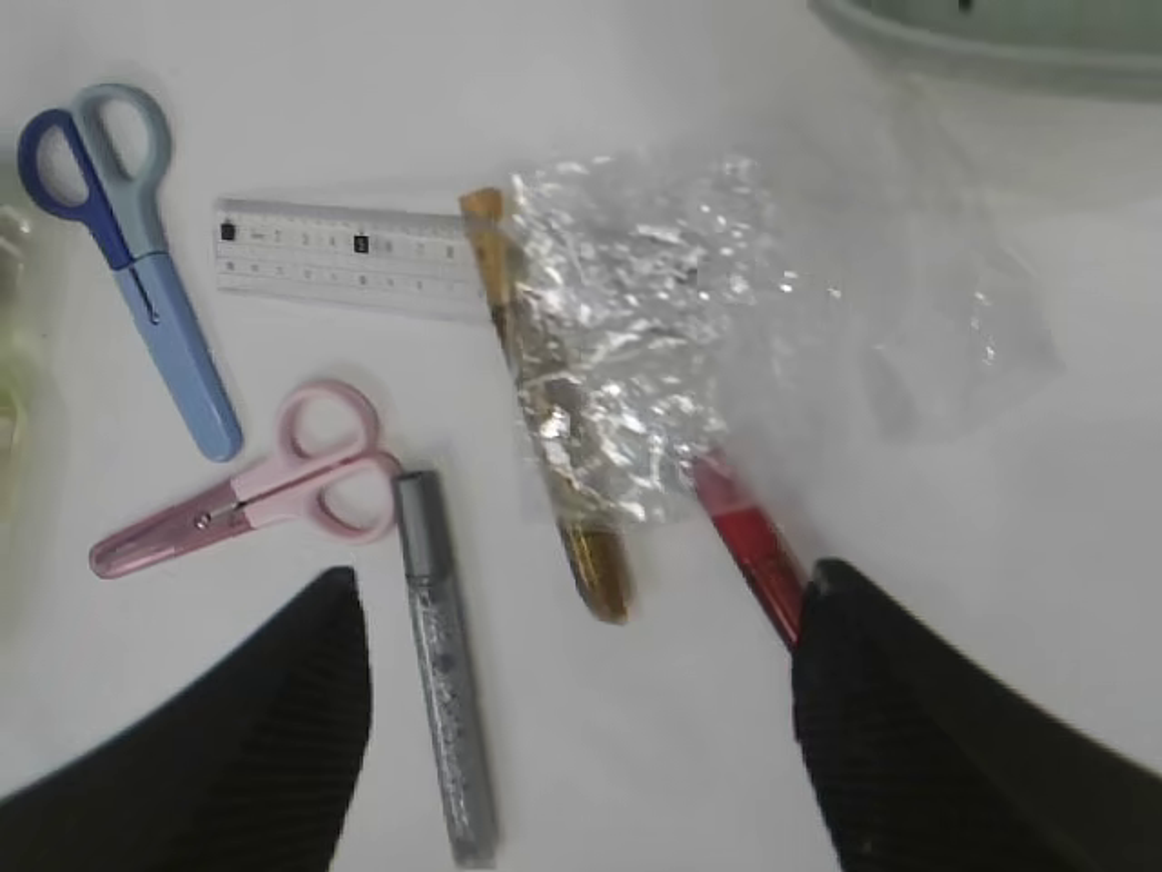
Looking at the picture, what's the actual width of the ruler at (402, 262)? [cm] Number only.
2.9
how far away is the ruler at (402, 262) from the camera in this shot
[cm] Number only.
26.4
